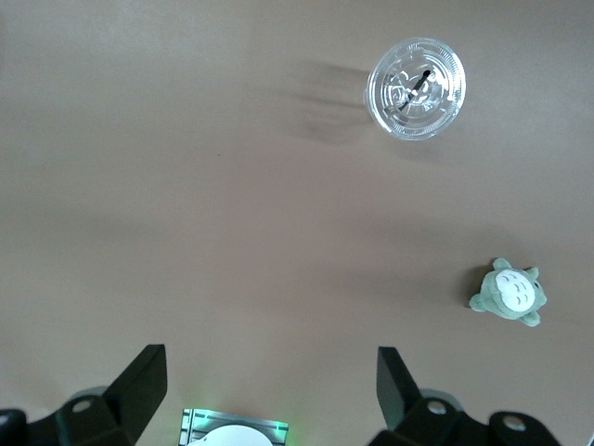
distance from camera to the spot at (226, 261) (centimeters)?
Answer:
56.8
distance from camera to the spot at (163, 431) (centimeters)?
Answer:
67.1
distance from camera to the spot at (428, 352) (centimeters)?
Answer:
62.4
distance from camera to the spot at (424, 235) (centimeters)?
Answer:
56.0
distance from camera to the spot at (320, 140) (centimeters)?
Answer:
51.4
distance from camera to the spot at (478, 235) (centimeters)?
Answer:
56.1
